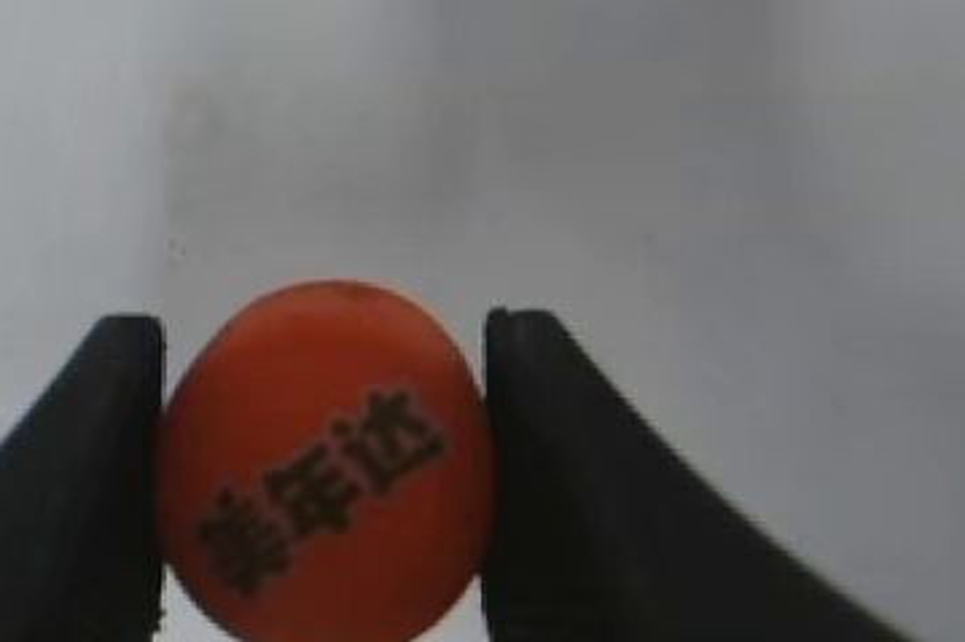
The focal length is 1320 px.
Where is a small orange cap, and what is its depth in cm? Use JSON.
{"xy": [329, 474], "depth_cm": 10.2}
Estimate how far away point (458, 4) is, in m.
0.144
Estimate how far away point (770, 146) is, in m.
0.141
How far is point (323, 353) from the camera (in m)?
0.106
